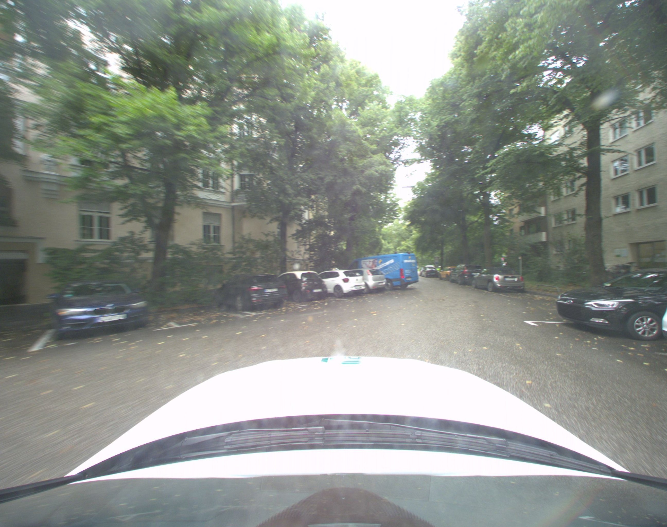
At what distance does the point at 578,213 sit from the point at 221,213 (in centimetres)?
2158

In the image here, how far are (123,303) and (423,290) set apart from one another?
1404cm

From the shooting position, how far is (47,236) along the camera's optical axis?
12787 mm

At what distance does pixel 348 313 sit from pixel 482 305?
5168 millimetres

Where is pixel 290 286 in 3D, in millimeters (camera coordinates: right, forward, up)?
(-1873, 9787, -934)

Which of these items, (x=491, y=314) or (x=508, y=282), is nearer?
(x=491, y=314)

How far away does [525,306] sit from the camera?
9286mm

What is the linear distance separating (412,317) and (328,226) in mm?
10329

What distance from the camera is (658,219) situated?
16.3 m

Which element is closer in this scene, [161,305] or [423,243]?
[161,305]

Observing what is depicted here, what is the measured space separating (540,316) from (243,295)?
956cm

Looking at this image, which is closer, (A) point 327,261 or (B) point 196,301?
(B) point 196,301

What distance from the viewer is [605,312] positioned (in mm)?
5332

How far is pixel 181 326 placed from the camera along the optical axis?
6.86 m

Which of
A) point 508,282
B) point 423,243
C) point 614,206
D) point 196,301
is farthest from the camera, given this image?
point 423,243

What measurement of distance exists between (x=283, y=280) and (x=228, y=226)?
38.7ft

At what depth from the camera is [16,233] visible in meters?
12.1

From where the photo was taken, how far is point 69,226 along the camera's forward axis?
43.7 feet

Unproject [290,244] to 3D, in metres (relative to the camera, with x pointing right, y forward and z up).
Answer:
(-4.81, 25.18, 1.72)

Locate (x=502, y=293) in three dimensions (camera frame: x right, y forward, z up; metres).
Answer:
(8.96, 13.63, -1.68)

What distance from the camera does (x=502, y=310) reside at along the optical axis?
8.43 m

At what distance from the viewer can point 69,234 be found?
43.6 ft

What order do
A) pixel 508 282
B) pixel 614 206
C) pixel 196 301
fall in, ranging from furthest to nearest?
pixel 614 206, pixel 508 282, pixel 196 301
